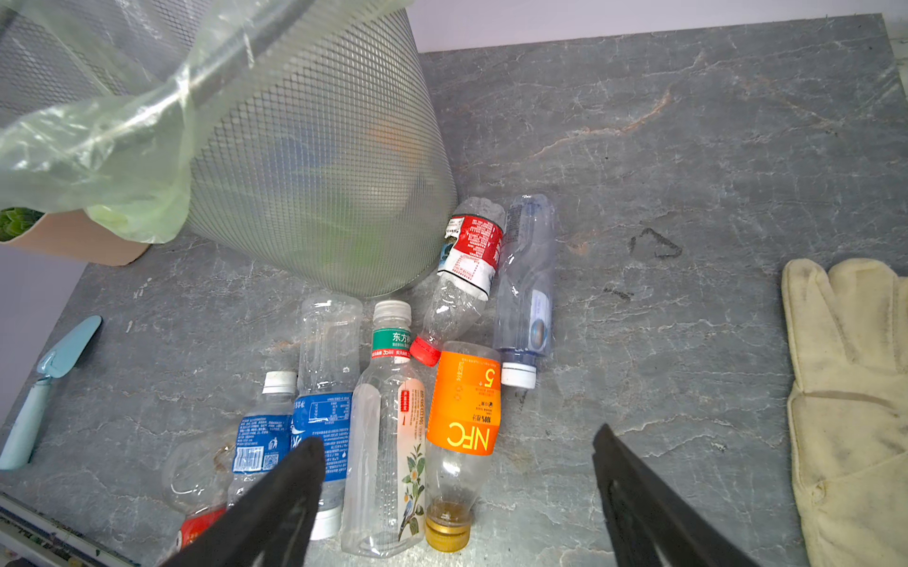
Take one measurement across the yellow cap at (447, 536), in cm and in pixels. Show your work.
Real size ≈ 3.6 cm
Edges: (425, 533), (468, 539)
Size in pixels = √((468 − 425)² + (539 − 533)²) = 43 px
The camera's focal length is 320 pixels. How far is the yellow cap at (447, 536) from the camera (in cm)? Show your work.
Depth = focal length × real size ÷ size in pixels = 320 × 3.6 ÷ 43 = 26.8 cm
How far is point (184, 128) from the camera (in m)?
0.124
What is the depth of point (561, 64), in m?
0.445
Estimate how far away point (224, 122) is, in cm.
14.0
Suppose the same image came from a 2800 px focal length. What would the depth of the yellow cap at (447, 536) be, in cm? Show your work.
Depth = focal length × real size ÷ size in pixels = 2800 × 3.6 ÷ 43 = 234.4 cm
